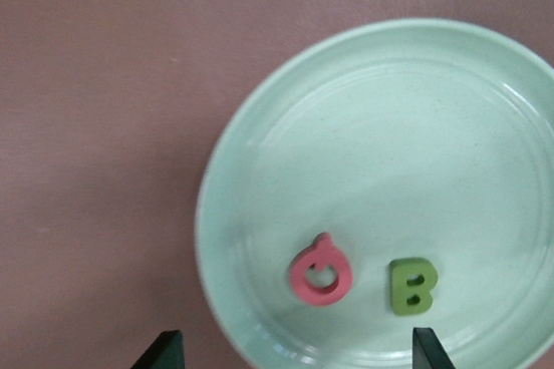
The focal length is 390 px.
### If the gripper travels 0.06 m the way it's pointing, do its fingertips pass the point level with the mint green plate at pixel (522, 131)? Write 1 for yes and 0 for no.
1

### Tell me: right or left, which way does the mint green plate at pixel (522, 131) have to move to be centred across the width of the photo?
left

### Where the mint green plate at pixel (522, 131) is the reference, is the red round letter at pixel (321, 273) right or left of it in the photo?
left

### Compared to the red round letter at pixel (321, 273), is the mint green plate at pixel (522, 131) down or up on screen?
up

